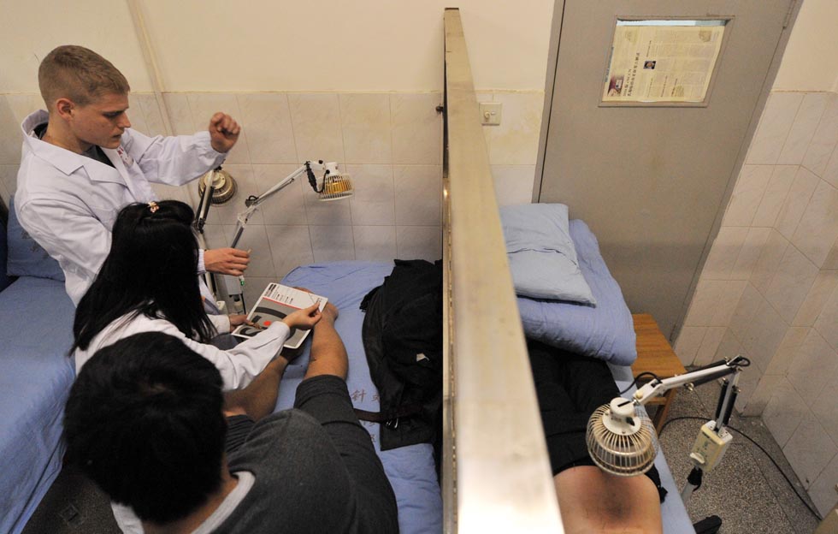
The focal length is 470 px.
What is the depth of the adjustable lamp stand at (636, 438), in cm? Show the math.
Edges: (585, 435), (732, 435)
True size ≈ 26.5 cm
Size in pixels = 732 − 585 = 147 px
Distance from the camera = focal length × true size / size in pixels = 470 × 26.5 / 147 = 84.7 cm
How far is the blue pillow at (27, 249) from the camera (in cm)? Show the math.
Edges: (8, 202), (63, 281)
True size ≈ 44.9 cm
Size in pixels = √((63 − 8)² + (281 − 202)²) = 96 px
Distance from the camera = focal length × true size / size in pixels = 470 × 44.9 / 96 = 219.8 cm
